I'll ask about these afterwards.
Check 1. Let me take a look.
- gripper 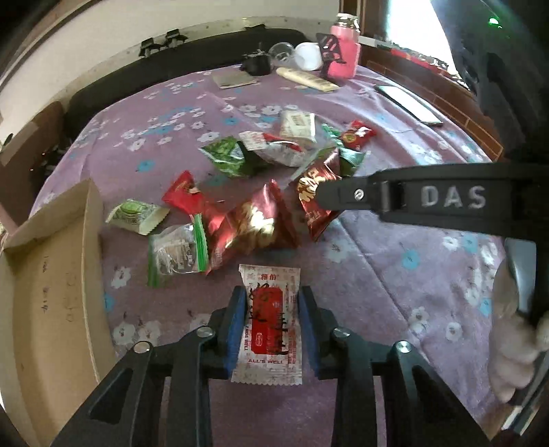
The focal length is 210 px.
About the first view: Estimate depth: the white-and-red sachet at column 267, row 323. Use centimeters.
10.9

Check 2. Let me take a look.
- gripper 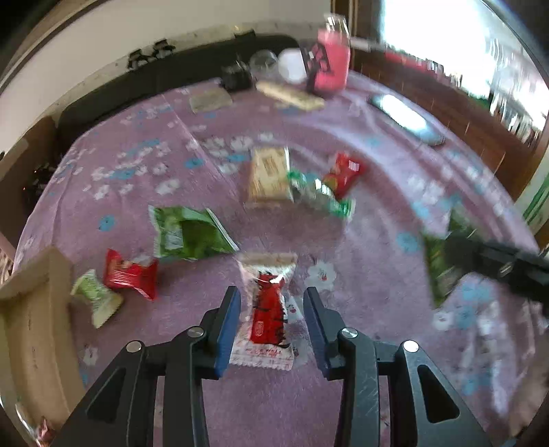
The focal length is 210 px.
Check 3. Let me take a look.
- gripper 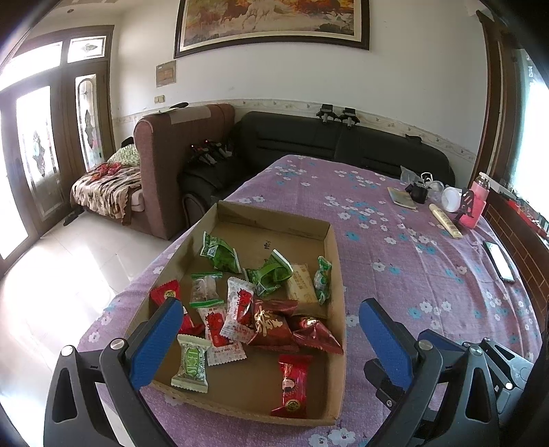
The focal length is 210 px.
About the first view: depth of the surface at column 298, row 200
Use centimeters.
17.1

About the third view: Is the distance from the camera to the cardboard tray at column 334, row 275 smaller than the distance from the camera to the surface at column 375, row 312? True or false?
false

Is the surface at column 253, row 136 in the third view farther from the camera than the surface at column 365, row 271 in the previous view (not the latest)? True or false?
true

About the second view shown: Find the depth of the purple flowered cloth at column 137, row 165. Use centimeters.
23.6

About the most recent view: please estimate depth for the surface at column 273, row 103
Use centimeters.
159.1

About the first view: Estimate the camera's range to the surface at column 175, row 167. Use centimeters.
20.2

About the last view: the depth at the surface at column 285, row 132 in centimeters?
149.4

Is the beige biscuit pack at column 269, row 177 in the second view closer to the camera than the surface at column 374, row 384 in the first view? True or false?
false

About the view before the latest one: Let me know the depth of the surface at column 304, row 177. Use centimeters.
18.5

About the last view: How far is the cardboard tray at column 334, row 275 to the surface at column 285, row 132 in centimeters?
149.7

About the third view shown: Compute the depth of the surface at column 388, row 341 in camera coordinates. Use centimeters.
7.4

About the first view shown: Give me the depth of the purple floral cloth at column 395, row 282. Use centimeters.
13.0

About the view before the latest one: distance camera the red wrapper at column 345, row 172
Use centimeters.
18.7

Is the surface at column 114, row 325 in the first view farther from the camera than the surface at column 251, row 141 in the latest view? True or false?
false

